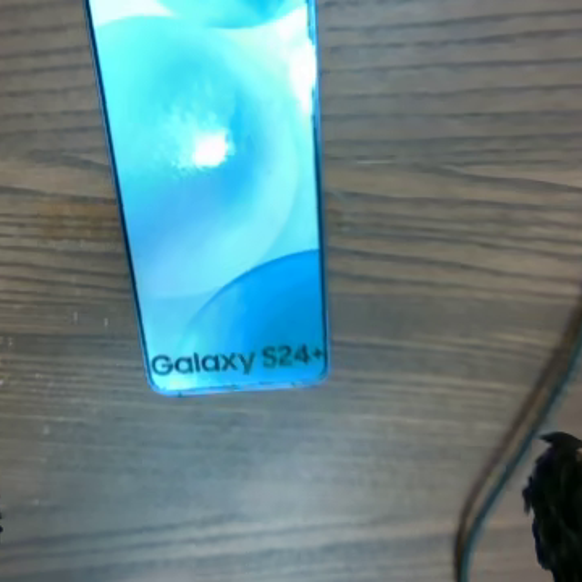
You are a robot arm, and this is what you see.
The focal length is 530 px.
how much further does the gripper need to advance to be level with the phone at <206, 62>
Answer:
123 millimetres
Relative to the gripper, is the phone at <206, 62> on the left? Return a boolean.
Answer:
True
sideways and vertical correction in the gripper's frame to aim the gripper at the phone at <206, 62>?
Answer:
14 millimetres left, 64 millimetres up
